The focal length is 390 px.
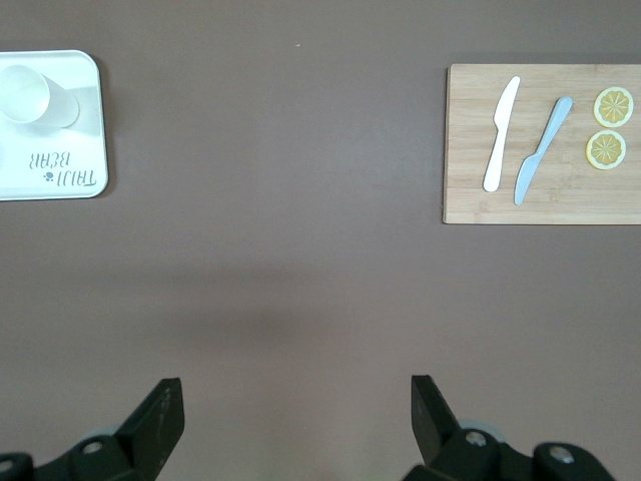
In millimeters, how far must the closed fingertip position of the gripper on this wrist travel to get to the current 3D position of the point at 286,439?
560

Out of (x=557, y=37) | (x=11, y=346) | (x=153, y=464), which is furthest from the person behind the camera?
(x=11, y=346)

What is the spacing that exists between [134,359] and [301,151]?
0.436 meters

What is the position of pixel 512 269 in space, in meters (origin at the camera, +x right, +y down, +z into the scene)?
(0.304, 0.043, 0.619)

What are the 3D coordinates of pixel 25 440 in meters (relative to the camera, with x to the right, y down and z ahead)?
(-0.504, 0.336, 0.652)

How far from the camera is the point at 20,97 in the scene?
0.593 metres

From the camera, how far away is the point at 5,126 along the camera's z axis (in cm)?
60.0

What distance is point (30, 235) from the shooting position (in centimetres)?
61.7

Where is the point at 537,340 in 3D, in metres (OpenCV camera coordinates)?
(0.351, 0.161, 0.630)

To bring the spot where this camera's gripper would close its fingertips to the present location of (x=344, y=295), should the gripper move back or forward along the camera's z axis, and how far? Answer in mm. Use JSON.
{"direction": "forward", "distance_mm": 461}

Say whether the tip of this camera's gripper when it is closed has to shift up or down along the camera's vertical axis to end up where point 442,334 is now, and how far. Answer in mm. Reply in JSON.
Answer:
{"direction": "down", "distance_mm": 90}

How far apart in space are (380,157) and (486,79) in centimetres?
19.4

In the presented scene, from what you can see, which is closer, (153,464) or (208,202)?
(153,464)

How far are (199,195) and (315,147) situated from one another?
0.648 feet

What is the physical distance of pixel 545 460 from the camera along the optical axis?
0.093 metres

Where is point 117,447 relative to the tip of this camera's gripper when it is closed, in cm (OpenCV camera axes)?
(-4.5, -0.4, -6.0)

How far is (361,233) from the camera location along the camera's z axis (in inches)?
24.22

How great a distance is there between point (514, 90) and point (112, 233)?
0.659 m

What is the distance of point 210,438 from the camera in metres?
0.650

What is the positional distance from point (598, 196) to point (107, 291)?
0.789m

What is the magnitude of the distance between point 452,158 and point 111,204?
538 mm

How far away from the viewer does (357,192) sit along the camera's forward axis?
0.609m

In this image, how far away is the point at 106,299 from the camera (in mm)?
627

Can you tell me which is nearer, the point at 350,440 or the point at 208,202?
the point at 208,202

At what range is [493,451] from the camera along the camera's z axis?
99mm

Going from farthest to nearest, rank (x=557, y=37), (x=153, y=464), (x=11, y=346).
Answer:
(x=11, y=346)
(x=557, y=37)
(x=153, y=464)
